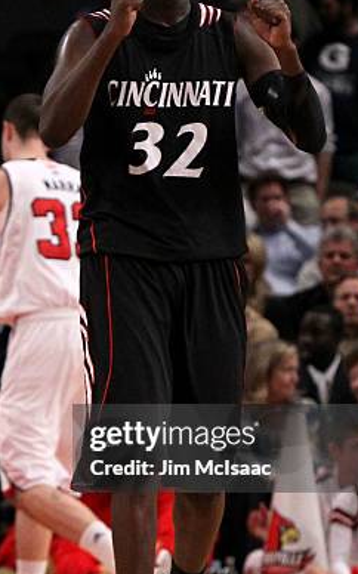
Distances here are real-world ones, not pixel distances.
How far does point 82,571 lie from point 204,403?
288 inches

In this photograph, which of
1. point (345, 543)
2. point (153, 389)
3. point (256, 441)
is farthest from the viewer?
point (345, 543)

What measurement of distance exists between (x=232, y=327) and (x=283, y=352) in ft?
25.6

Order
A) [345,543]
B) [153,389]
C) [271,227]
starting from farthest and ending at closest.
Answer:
[271,227], [345,543], [153,389]

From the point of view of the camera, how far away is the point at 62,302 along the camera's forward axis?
14.8m

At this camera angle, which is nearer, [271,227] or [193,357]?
[193,357]

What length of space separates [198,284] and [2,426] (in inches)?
187

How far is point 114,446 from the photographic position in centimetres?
979

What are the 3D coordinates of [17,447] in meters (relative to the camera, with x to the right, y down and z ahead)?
(-0.68, 0.68, 14.61)

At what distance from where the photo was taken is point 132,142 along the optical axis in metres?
10.0

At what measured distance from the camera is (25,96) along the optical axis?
1479 cm

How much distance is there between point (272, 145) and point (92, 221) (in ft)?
45.9

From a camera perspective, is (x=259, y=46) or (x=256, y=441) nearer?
(x=259, y=46)

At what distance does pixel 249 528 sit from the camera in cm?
1821

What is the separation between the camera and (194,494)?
10.2 m

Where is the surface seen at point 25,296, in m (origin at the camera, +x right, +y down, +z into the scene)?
(-0.65, 0.04, 14.75)

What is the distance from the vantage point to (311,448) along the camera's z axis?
17409 millimetres

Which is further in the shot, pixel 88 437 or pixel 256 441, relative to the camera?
pixel 256 441

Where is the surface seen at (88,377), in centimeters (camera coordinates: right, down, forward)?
(-26, 26, 998)

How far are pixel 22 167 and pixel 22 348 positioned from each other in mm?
771

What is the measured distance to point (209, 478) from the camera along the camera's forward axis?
10.3 m

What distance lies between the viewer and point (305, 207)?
23.7 metres

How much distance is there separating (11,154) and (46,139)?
5.40 m
